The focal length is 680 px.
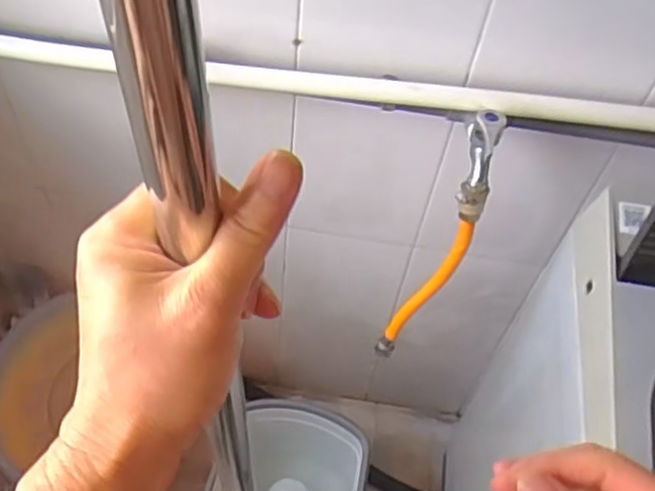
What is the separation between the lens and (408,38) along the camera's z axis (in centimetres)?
80.0

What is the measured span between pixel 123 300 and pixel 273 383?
4.530 ft

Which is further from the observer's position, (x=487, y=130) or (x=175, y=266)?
(x=487, y=130)

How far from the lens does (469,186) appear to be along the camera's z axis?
74.5cm

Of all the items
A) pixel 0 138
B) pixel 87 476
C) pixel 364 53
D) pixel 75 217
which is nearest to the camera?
pixel 87 476

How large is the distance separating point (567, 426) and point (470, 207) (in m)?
0.244

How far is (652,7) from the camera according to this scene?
2.452 feet

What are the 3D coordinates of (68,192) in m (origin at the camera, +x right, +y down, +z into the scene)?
(-0.480, -0.099, 1.239)

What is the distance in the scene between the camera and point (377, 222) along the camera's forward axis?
105.9 cm

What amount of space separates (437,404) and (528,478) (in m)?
1.257

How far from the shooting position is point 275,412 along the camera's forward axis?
4.292ft

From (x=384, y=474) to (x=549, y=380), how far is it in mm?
739

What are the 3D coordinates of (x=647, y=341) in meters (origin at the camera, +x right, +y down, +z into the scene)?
(0.290, 0.087, 0.642)

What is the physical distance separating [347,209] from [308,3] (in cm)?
35.3

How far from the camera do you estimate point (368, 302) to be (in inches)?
57.11

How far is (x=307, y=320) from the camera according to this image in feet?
4.919

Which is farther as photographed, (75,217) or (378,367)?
(378,367)

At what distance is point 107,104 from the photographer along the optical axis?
1222 millimetres

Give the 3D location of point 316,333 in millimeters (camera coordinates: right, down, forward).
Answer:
(-25, 193, 1508)

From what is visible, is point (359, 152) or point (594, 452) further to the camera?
point (359, 152)

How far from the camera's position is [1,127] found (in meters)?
1.110

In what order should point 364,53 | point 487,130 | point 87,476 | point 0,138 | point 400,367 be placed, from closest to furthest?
point 87,476 < point 487,130 < point 364,53 < point 0,138 < point 400,367

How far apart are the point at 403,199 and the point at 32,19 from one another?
66.7 cm
